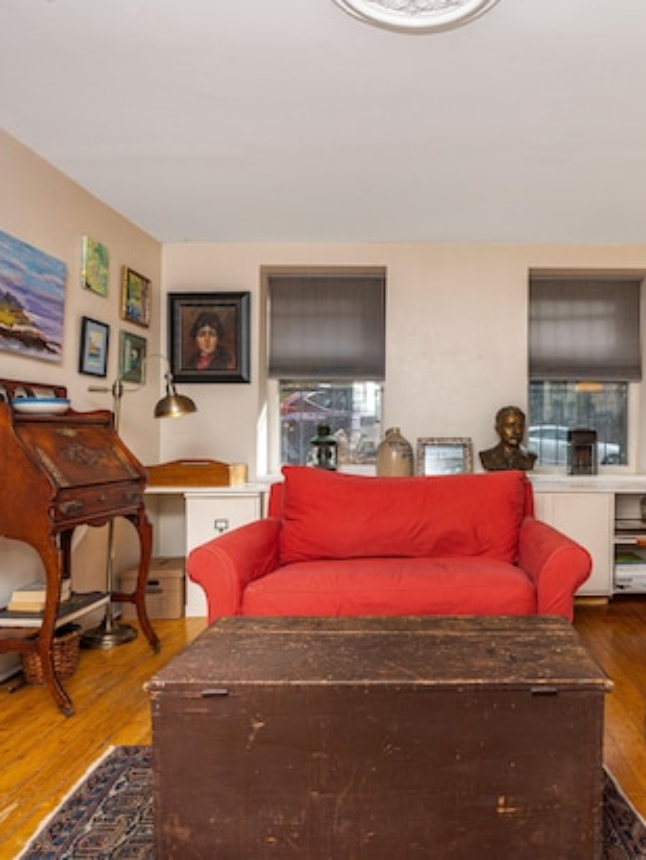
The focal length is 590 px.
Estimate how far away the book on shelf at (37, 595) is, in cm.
255.7
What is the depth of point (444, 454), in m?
4.305
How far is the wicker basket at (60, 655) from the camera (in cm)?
265.8
